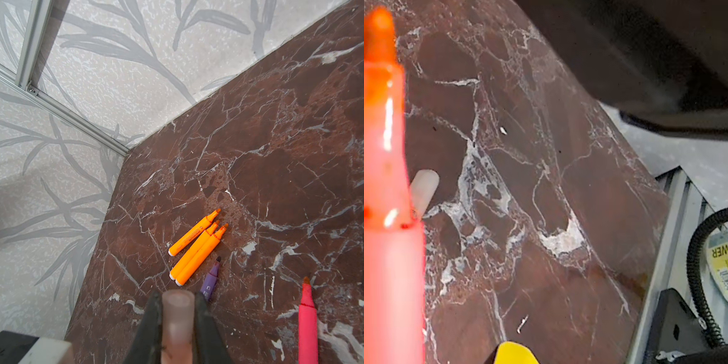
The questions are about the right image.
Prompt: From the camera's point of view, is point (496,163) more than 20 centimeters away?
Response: yes

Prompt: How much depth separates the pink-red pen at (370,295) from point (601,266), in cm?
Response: 38.4 centimeters

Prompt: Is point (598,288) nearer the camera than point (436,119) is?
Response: no

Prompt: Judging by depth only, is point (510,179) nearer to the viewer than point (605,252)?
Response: yes

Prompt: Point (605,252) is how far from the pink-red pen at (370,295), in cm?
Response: 40.6 centimeters

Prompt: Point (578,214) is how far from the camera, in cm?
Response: 44.6 centimeters

